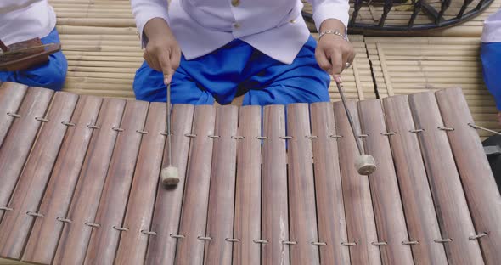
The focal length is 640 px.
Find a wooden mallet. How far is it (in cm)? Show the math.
Position in the image: (169, 170)
Edges: (168, 83), (170, 185)
Size in the image = √((170 − 168)² + (185 − 83)²) = 102 px
Physical size ≈ 24.0 cm
Depth = focal length × physical size / size in the image = 640 × 24.0 / 102 = 150.6 cm
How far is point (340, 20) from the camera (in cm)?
186.1
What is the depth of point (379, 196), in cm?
151.3
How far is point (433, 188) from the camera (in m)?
1.51
